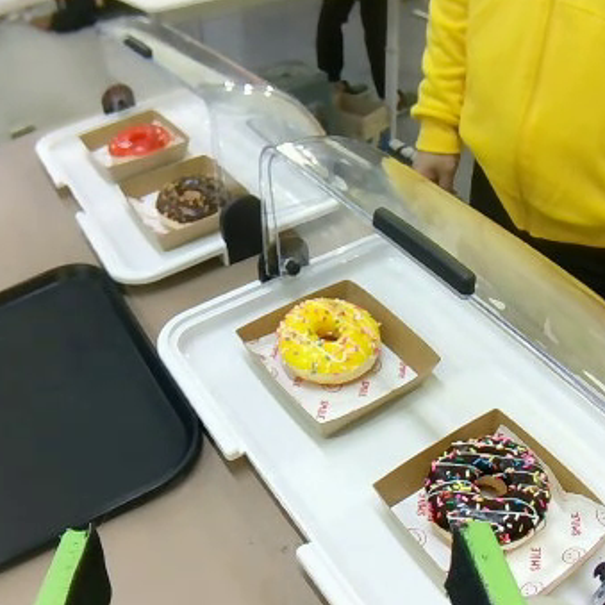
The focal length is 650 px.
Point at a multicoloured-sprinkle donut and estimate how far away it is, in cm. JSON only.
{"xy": [489, 479], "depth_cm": 45.0}
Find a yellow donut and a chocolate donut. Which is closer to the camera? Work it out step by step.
Yellow donut: pixel (327, 336), depth ≈ 58.3 cm
Chocolate donut: pixel (197, 197), depth ≈ 77.0 cm
Compare the depths: 58.3 < 77.0
Answer: yellow donut
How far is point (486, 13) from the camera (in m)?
0.66
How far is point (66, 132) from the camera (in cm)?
94.8
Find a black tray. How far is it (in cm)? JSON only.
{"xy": [45, 416], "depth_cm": 56.5}
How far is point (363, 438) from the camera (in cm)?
53.5
